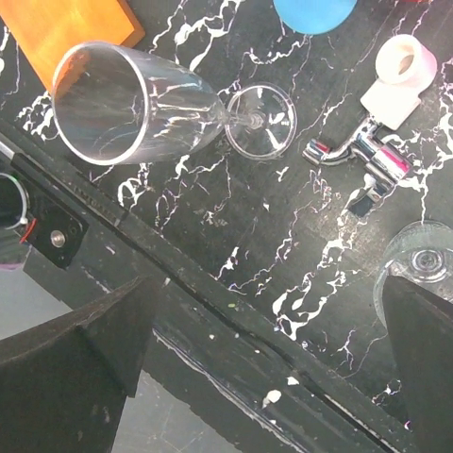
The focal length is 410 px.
Input: Starting from the middle of the photo, should the arm slide right or left to touch the blue cup at (305, 19)?
Output: right
Input: Right or left: which direction should I push the blue cup at (305, 19) to close its gap with the photo's centre line?
Output: left
